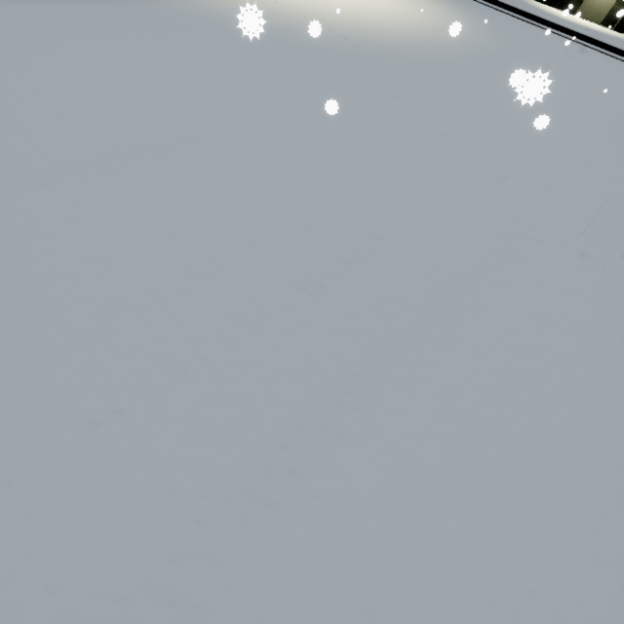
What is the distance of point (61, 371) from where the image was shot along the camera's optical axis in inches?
86.1

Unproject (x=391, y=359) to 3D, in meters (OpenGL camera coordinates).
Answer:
(0.69, -0.41, -2.73)

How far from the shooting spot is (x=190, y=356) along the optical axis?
2.42m

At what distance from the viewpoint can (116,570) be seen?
5.46ft

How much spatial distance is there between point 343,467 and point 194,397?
1.16m

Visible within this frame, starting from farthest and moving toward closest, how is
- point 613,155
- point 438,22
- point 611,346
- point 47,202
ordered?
point 438,22 → point 613,155 → point 611,346 → point 47,202

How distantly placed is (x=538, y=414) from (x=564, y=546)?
3.07 feet

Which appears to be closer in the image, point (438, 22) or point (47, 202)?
point (47, 202)

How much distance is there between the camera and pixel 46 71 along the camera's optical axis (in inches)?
176

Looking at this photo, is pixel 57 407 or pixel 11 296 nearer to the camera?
pixel 57 407

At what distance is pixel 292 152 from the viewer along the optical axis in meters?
4.40

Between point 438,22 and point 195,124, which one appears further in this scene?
point 438,22

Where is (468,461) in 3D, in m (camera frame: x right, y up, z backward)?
(1.17, -1.12, -2.34)

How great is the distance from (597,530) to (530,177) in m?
5.19

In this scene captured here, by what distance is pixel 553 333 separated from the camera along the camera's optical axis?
3248 mm

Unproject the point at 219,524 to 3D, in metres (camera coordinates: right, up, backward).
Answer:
(-0.55, -1.26, -1.85)

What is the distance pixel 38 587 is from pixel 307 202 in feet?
12.3

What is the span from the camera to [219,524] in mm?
1854

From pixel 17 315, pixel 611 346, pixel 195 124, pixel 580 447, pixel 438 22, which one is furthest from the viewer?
pixel 438 22

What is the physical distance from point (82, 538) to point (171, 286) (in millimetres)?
1801

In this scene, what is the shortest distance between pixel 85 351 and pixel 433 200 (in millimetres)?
4313

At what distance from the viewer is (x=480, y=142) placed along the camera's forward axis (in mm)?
5766

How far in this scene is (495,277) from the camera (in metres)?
3.61
